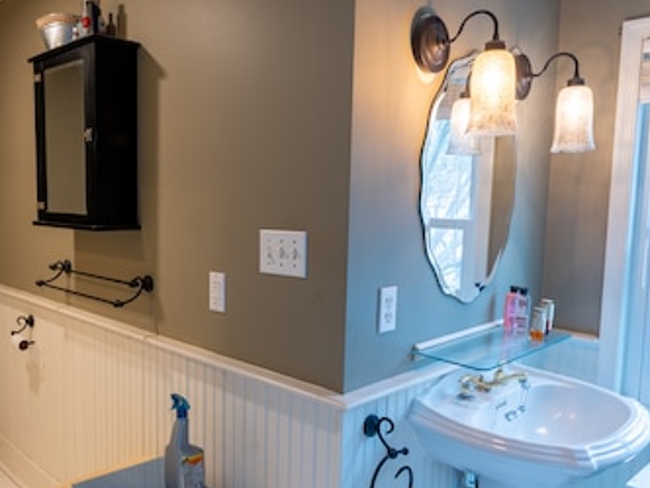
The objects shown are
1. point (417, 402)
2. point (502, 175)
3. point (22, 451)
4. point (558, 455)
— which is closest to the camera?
point (558, 455)

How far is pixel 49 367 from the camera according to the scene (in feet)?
8.24

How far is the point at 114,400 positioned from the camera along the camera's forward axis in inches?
84.0

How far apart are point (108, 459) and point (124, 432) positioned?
0.21 m

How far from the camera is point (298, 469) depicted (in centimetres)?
156

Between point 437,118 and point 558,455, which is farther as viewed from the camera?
point 437,118

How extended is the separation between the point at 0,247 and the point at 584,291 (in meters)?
2.79

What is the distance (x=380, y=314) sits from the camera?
1.58 metres

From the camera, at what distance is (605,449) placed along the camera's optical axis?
149 centimetres

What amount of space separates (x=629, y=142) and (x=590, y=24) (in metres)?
0.47

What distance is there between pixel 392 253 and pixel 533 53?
42.5 inches

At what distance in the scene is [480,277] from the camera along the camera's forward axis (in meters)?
2.03

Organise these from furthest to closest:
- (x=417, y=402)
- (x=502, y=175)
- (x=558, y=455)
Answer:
(x=502, y=175) > (x=417, y=402) > (x=558, y=455)

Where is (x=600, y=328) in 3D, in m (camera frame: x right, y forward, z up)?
(1.01, 2.25, -0.32)

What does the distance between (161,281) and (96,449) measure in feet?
2.84

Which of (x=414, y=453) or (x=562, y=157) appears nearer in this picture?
(x=414, y=453)

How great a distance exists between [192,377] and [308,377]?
470 millimetres

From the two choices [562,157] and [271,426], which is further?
[562,157]

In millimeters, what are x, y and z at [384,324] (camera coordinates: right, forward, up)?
(157, 1595, -223)

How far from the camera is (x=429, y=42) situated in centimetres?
167

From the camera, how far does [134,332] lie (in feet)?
6.68

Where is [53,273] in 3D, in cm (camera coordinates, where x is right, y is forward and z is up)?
(-123, 247, -13)

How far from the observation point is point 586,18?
2268 mm
